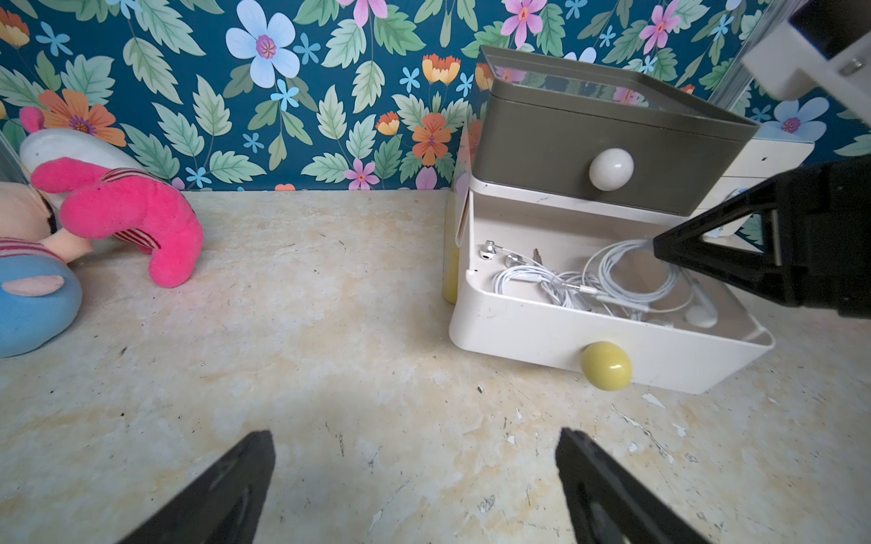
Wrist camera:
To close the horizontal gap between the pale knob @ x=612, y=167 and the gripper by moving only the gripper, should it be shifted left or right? right
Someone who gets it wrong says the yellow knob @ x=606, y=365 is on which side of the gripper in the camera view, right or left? left
